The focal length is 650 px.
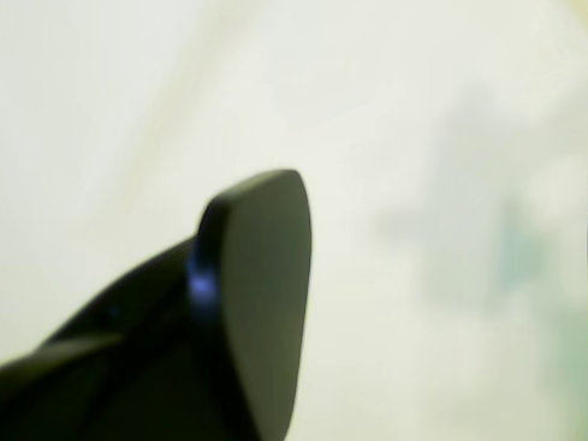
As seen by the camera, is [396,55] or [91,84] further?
[91,84]

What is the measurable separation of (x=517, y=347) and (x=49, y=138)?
0.913 feet

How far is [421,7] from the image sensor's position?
0.680ft

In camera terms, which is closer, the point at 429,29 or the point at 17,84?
the point at 429,29

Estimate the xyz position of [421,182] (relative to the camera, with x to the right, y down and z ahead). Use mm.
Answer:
(42, -13, 216)

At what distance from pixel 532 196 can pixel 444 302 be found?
0.050 metres

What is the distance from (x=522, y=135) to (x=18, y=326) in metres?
0.359

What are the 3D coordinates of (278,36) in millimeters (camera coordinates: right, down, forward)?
(-4, -67, 256)

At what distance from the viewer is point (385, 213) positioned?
22.8cm

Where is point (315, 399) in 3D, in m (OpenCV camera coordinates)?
(0.009, 0.073, 0.267)

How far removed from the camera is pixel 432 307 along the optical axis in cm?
21.9

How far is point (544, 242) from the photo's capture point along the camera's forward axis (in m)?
0.185

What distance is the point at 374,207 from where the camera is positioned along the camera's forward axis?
0.760 ft

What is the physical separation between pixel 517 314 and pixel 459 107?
0.068 m

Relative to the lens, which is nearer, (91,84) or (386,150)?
(386,150)

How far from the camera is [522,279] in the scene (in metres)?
0.192

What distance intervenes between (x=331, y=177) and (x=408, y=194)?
0.035 m

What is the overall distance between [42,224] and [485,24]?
0.290 m

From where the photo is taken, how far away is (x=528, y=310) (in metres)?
0.192

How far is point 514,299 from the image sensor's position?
19.5cm

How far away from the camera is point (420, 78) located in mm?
211
